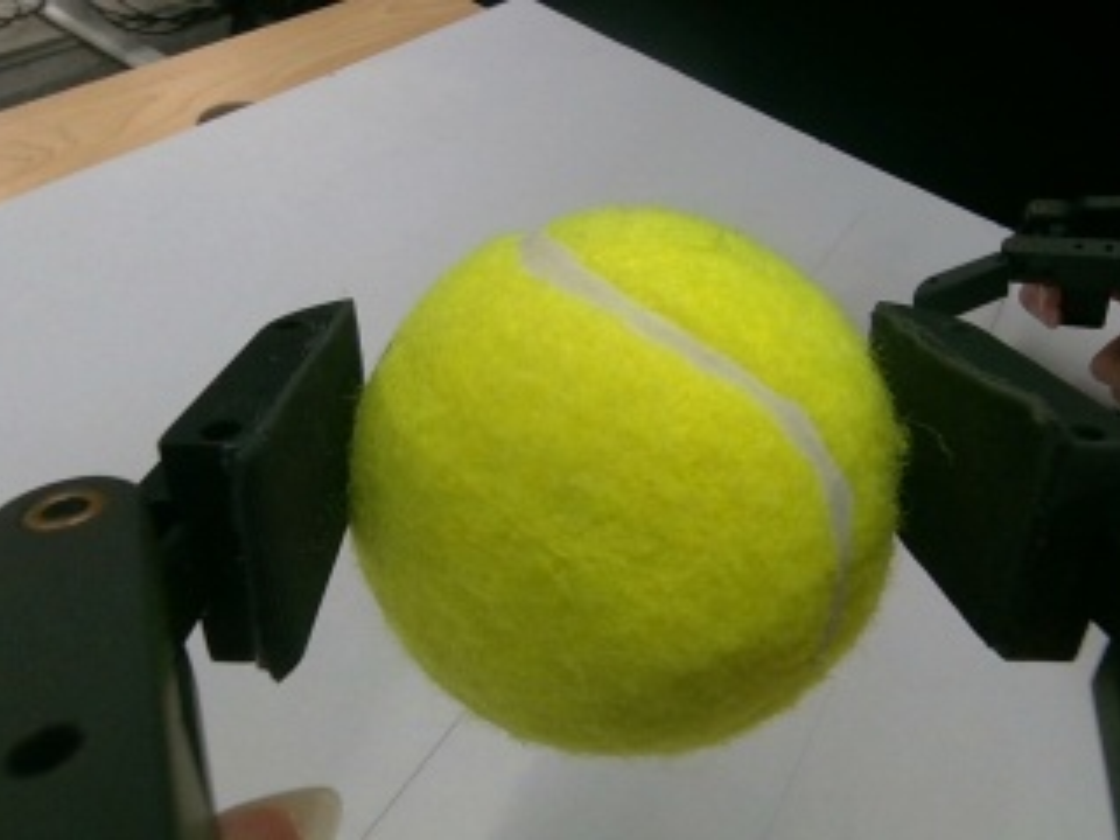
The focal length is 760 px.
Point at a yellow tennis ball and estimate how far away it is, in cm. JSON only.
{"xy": [621, 477], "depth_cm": 7.8}
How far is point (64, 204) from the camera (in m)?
0.346
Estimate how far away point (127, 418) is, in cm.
27.5
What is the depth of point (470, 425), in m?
0.083
